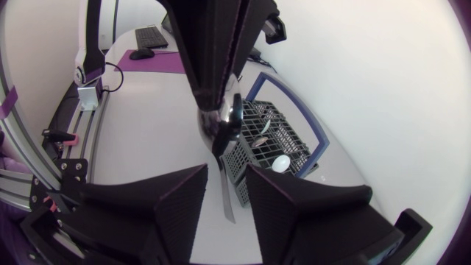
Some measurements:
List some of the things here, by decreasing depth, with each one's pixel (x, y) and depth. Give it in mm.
- black keyboard: [149, 37]; 857 mm
- purple mouse pad: [163, 61]; 691 mm
- black computer mouse: [142, 53]; 646 mm
- blue dish rack: [266, 135]; 336 mm
- white spoon: [281, 163]; 256 mm

